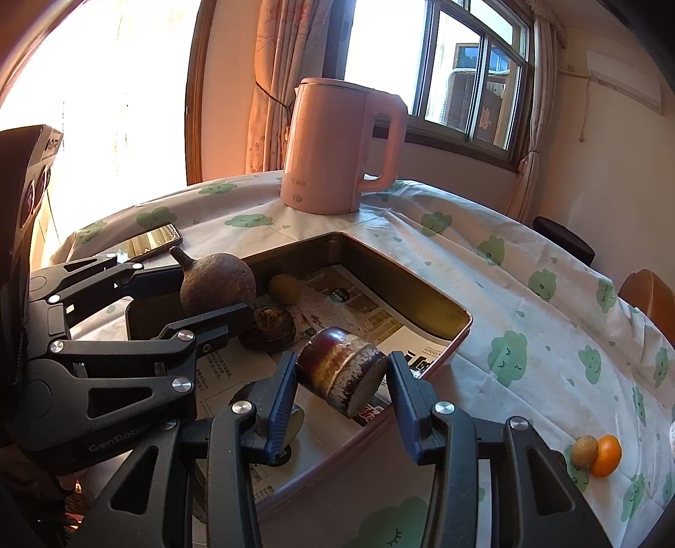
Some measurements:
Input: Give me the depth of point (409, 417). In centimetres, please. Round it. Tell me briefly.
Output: Roughly 8 centimeters from the viewpoint.
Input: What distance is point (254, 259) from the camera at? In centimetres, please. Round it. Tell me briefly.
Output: Depth: 19 centimeters.
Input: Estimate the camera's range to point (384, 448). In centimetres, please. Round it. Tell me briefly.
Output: About 13 centimeters.
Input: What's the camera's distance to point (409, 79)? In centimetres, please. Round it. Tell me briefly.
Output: 103 centimeters.
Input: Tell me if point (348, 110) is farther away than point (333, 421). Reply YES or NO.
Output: YES.
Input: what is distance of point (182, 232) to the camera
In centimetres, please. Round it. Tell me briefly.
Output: It's roughly 31 centimeters from the lens.
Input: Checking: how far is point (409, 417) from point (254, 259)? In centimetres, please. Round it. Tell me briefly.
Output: I'd say 16 centimeters.
